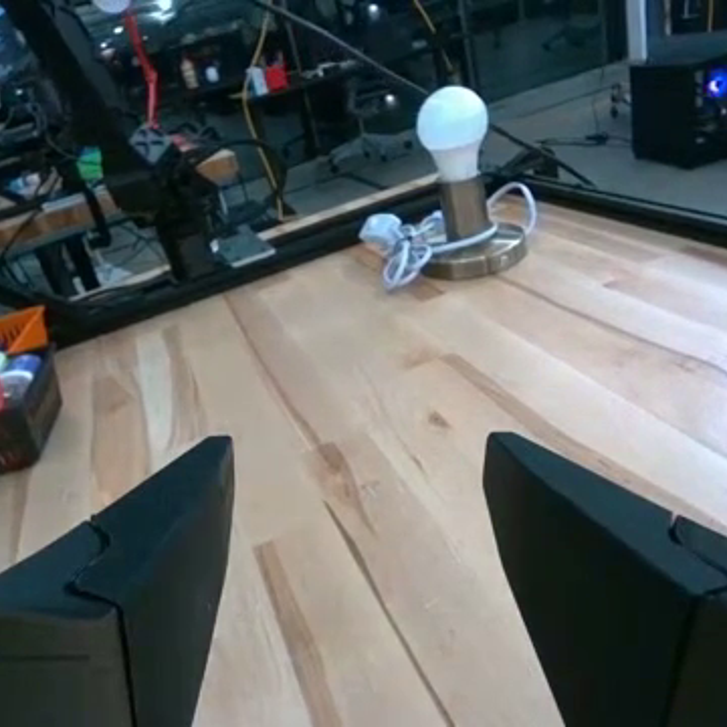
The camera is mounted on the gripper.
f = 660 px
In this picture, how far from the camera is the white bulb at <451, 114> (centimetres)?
57.4 centimetres
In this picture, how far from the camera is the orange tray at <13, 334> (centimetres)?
62.1 centimetres
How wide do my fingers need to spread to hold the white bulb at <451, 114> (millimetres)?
58 millimetres
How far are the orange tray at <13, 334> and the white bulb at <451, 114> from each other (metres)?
0.448 metres
